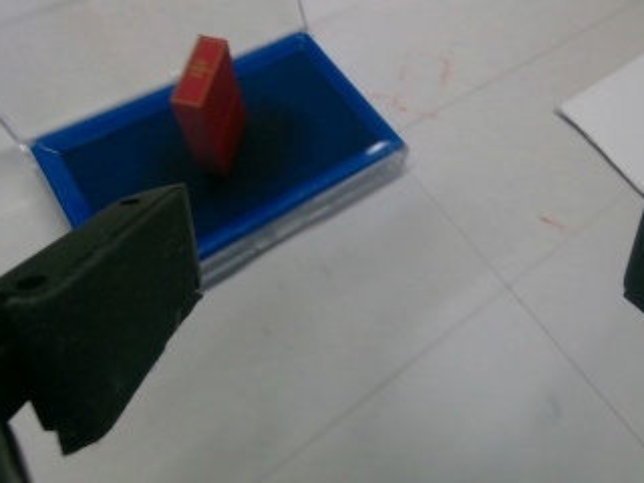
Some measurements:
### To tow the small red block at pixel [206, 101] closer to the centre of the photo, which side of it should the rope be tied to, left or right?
Right.

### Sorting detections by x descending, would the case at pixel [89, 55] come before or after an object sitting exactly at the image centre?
After.

